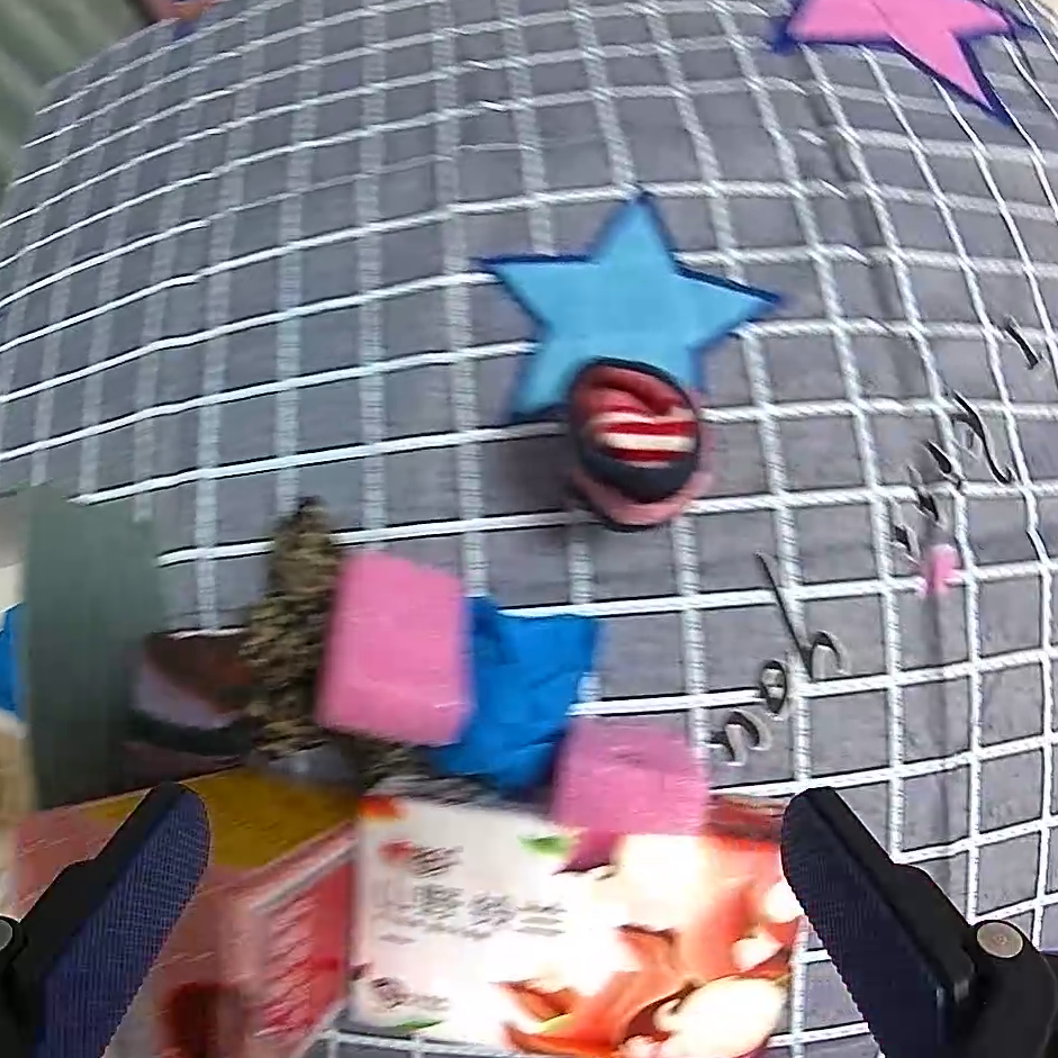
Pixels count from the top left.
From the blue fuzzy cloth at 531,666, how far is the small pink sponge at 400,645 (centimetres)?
About 5.2 cm, straight-line.
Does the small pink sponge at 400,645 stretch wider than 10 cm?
no
